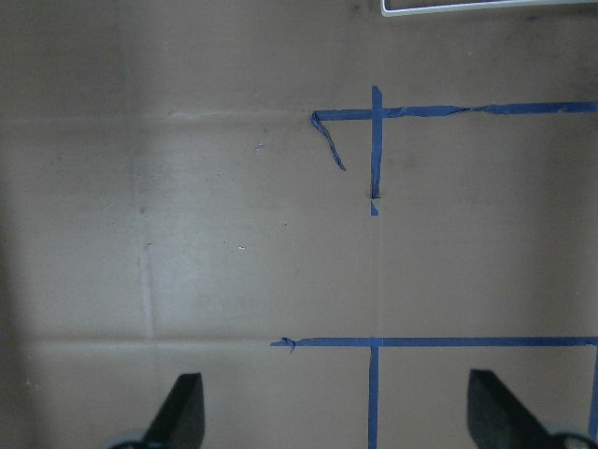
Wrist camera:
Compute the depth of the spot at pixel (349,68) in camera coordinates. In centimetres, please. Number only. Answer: 42.3
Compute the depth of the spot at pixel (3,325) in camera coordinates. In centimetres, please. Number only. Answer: 49.2
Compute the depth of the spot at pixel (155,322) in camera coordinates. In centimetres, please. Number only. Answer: 48.1
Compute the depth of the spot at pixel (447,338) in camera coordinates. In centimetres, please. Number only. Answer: 46.5
